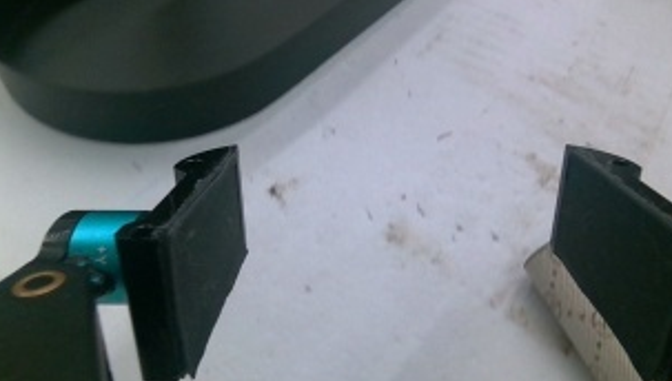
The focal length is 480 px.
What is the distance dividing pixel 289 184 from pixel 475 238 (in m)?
0.076

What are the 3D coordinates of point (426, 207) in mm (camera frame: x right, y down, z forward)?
(37, 7, 192)

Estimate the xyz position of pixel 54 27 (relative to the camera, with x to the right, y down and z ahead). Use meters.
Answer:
(-0.143, -0.083, 0.247)

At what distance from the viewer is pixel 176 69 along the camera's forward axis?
0.232 metres

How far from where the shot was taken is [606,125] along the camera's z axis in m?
0.226

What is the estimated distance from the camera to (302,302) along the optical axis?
0.167 meters

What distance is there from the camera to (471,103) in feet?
0.756

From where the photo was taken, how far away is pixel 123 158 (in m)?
0.200

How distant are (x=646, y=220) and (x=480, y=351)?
0.095m

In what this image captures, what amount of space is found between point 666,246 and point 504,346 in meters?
0.097

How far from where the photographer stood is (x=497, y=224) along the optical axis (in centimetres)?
18.9

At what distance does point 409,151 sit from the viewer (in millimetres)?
210

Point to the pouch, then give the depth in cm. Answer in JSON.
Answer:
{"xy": [597, 344], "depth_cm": 14.2}

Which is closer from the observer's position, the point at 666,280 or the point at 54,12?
the point at 666,280

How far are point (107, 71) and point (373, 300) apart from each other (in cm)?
16.5

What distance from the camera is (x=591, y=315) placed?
14.4 cm

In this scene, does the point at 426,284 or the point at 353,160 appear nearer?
the point at 426,284

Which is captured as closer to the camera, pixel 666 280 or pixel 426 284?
pixel 666 280
